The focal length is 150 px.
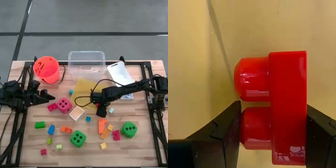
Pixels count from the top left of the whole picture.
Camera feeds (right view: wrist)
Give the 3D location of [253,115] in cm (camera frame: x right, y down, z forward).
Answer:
(0.1, 2.0, 9.7)

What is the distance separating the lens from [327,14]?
10.7 centimetres

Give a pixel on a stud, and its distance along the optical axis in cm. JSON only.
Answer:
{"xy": [255, 128], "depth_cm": 9.2}

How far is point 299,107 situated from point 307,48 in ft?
0.169

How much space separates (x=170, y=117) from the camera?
0.118 metres

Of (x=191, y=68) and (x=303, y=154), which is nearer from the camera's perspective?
(x=303, y=154)

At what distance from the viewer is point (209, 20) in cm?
10.7

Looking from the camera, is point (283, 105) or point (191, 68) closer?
point (283, 105)

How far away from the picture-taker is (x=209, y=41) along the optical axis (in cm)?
11.0

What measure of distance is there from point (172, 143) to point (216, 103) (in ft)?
0.259

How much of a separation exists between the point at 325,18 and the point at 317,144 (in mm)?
87

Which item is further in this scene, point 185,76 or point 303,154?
point 185,76

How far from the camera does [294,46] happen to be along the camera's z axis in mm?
111

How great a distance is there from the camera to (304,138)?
3.29 inches

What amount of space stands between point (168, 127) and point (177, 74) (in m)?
0.044

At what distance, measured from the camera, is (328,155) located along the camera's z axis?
0.062 m

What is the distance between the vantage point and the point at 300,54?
7.9 cm

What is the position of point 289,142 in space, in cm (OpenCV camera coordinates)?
(2.1, 3.3, 8.5)

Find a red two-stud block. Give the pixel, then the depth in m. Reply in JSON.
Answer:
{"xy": [277, 107], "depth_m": 0.085}
